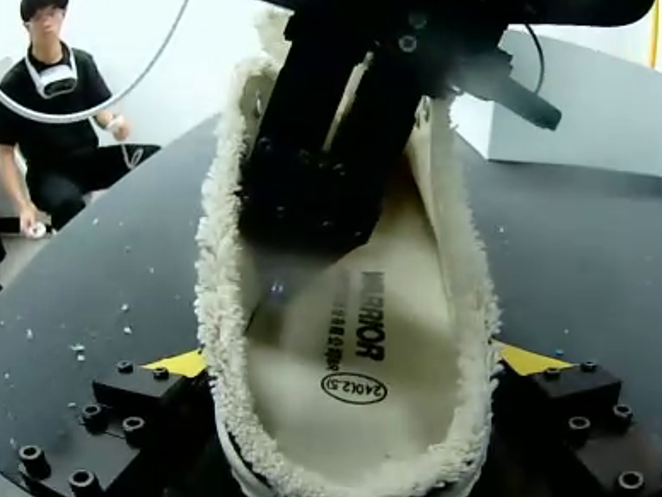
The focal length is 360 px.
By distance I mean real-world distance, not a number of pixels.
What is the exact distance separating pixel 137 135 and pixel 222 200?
1.685m

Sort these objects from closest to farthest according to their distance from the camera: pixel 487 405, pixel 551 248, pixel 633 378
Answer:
pixel 487 405 < pixel 633 378 < pixel 551 248

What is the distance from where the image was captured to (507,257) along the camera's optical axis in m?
0.190

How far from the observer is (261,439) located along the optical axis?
6.8 centimetres

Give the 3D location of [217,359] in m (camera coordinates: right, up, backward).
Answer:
(-0.026, -0.026, -0.077)

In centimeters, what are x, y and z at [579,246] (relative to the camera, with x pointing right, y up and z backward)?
(16.1, -0.2, -19.6)

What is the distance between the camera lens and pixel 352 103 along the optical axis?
0.098 m

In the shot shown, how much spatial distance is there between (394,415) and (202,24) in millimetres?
1540

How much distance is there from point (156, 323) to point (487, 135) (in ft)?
1.133

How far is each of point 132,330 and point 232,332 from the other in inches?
3.63

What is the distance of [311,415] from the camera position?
0.270 feet

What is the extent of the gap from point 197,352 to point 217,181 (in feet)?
0.168

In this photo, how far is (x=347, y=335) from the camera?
0.361ft

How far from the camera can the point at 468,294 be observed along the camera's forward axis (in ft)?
0.276

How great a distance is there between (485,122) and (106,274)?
0.365 m

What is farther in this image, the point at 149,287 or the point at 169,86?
the point at 169,86

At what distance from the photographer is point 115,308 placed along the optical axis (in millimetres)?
155

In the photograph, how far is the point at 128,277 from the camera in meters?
0.177

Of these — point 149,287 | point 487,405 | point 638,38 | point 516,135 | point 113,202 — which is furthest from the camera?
point 638,38

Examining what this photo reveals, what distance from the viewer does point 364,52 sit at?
3.43 inches

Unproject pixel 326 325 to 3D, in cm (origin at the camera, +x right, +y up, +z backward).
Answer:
(-0.2, -2.5, -11.4)

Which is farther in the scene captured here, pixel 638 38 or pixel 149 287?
pixel 638 38

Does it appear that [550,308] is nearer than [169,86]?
Yes
